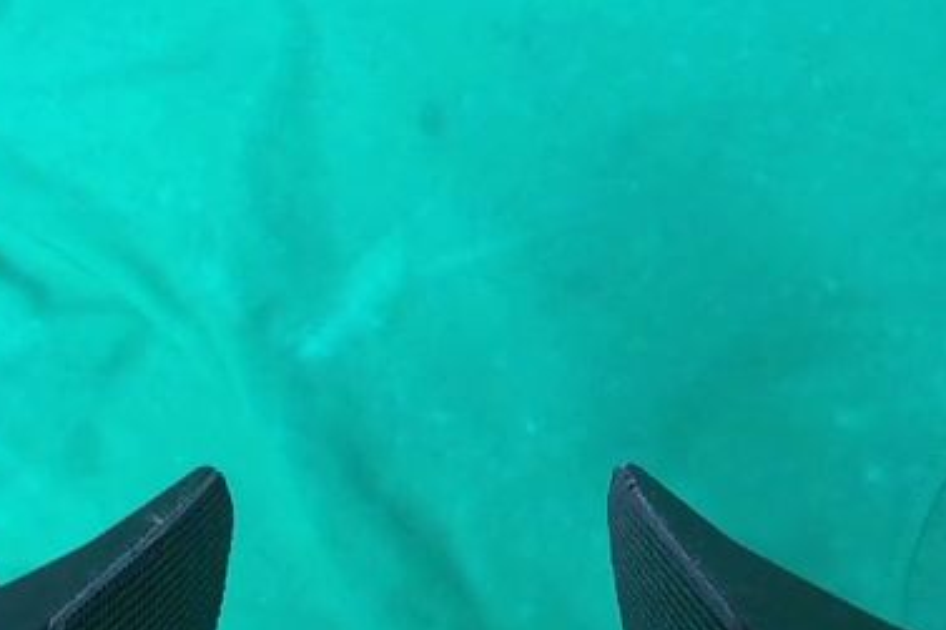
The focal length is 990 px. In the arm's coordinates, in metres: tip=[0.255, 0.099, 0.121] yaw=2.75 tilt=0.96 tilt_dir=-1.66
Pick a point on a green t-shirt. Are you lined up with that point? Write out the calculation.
Green t-shirt: pixel (410, 144)
Going straight down, the gripper lands at: (598, 446)
Offset right in the image ≈ -0.049 m
Offset up in the image ≈ 0.082 m
Image right, in the arm's axes = (cos(yaw), sin(yaw)) = (cos(2.75), sin(2.75)) = (-0.924, 0.382)
Image up, in the arm's axes = (-sin(yaw), cos(yaw)) = (-0.382, -0.924)
Move = offset right × image right + offset up × image up = -0.049 × (-0.924, 0.382) + 0.082 × (-0.382, -0.924) = (0.014, -0.094) m
Target = tip + move = (0.255, 0.099) + (0.014, -0.094) = (0.269, 0.005) m
Length of the move = √(0.014² + (-0.094)²) = 0.095 m
Lined up (within 0.02 m)? 0.095 ≥ 0.02, so no
